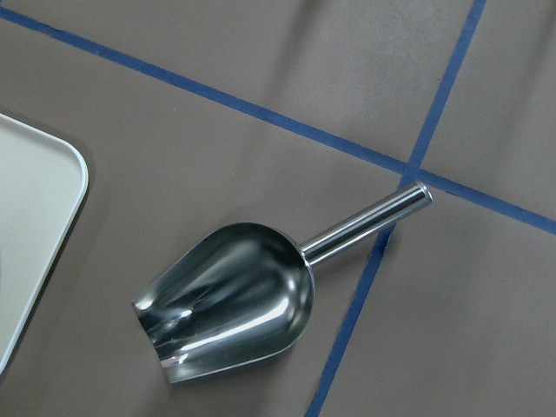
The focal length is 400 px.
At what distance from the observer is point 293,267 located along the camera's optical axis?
0.30 m

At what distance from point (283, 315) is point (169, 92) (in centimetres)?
20.9

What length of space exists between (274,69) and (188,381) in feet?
0.88

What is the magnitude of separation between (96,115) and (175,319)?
0.19 metres

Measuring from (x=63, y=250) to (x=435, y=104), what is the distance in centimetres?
33.3

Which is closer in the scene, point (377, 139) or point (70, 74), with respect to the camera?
point (377, 139)

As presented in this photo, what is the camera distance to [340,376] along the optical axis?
315 millimetres

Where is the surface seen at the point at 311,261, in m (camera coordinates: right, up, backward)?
(0.023, -0.039, -0.282)

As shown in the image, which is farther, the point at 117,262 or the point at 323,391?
the point at 117,262

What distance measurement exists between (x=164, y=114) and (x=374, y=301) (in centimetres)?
23.3

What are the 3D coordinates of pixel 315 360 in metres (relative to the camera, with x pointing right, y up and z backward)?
(0.029, -0.121, -0.317)

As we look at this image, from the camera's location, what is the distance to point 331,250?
280 mm

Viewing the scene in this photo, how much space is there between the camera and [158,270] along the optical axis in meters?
0.33

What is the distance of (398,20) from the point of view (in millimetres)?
337

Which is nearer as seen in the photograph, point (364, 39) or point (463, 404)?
point (463, 404)

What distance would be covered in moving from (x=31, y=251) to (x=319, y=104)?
0.892ft

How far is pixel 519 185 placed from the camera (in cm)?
31.8

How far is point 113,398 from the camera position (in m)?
0.33

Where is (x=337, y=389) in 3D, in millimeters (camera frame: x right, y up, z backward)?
(46, -143, -314)

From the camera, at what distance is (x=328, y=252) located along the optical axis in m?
0.28

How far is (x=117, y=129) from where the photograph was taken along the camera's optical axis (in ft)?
1.13
